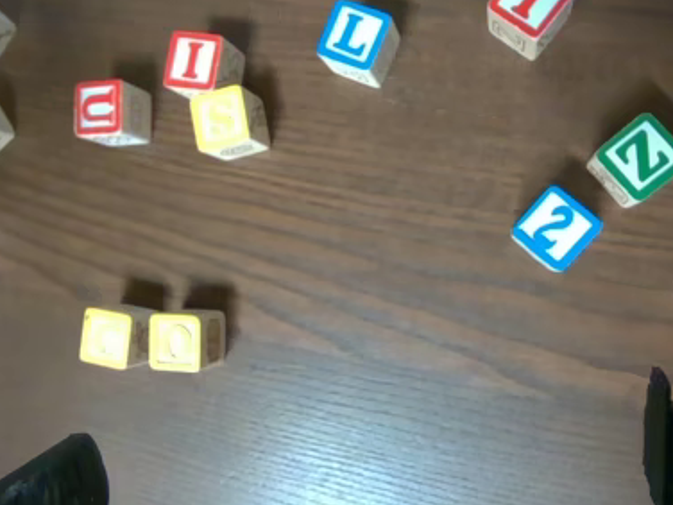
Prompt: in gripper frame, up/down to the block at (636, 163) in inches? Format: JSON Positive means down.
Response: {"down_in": -0.1}

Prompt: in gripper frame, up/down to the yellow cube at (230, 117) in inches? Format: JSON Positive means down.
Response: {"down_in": -0.5}

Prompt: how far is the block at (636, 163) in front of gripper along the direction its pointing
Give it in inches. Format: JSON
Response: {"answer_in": 7.1}

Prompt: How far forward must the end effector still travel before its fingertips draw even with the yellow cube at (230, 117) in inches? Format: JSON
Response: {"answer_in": 9.2}

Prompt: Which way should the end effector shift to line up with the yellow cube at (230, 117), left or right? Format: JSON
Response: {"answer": "left"}

